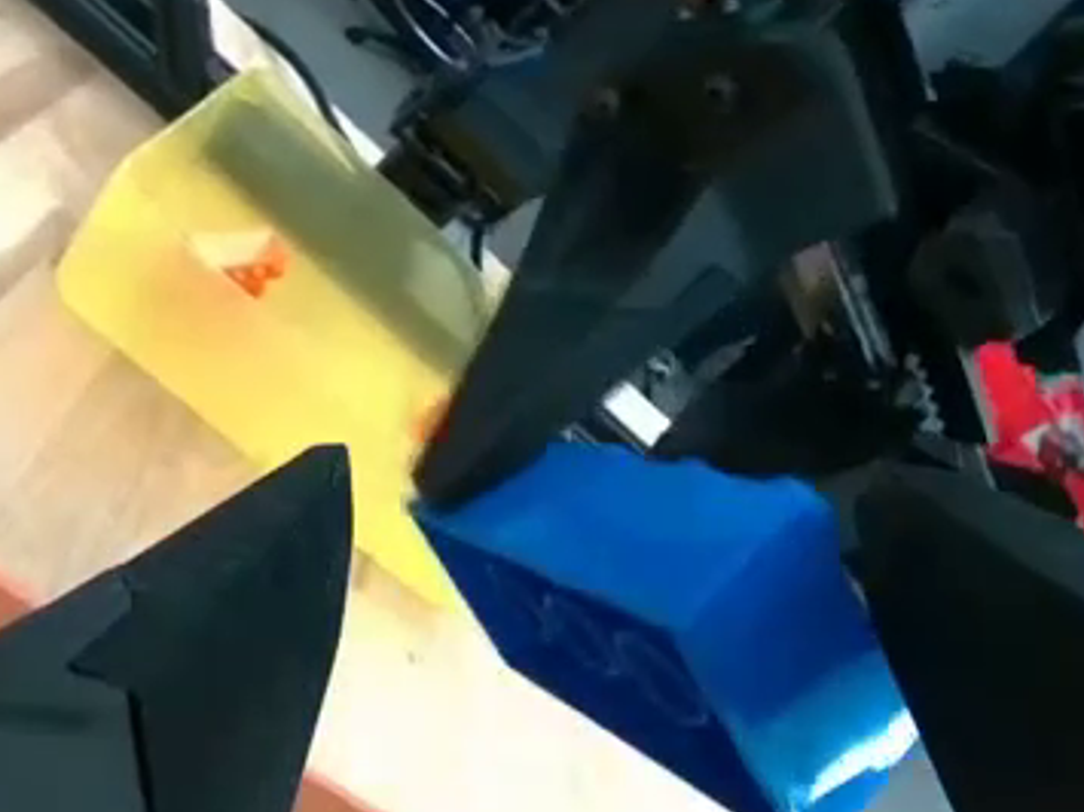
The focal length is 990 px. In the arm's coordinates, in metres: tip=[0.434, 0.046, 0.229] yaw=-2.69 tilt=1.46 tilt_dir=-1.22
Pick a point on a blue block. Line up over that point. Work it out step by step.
Blue block: at (651, 578)
Where the gripper would land: (539, 525)
Gap right in the picture ≈ 0.006 m
Gap up in the picture ≈ -0.013 m
Picture right, in the arm's axes = (cos(yaw), sin(yaw)) = (cos(-2.69), sin(-2.69)) = (-0.900, -0.436)
Picture up, in the arm's axes = (-sin(yaw), cos(yaw)) = (0.436, -0.900)
Move = gap right × picture right + gap up × picture up = 0.006 × (-0.900, -0.436) + (-0.013) × (0.436, -0.900) = (-0.011, 0.009) m
New position = tip + move = (0.434, 0.046) + (-0.011, 0.009) = (0.423, 0.055) m
Length of the move = √((-0.011)² + 0.009²) = 0.014 m
Already lined up (within 0.02 m)? 0.014 < 0.02, so yes
